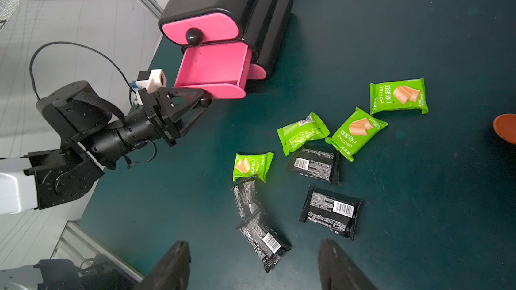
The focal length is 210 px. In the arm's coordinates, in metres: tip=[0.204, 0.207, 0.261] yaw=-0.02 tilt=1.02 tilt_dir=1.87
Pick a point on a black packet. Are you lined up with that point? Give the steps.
Black packet: pixel (330, 208)
Spot straight below the gripper: (329, 254)
Gap right in the image ~ 0.012 m
Gap up in the image ~ 0.057 m
Image right, in the arm's axes = (cos(yaw), sin(yaw)) = (cos(-0.02), sin(-0.02)) = (1.000, -0.020)
Image up, in the arm's axes = (-sin(yaw), cos(yaw)) = (0.020, 1.000)
Move = gap right * image right + gap up * image up = 0.012 * (1.000, -0.020) + 0.057 * (0.020, 1.000) = (0.013, 0.057) m
Target = tip + move = (0.204, 0.207) + (0.013, 0.057) = (0.217, 0.264) m
Distance to move = sqrt(0.013**2 + 0.057**2) = 0.058 m
Lined up (within 0.02 m)? 0.058 >= 0.02, so no
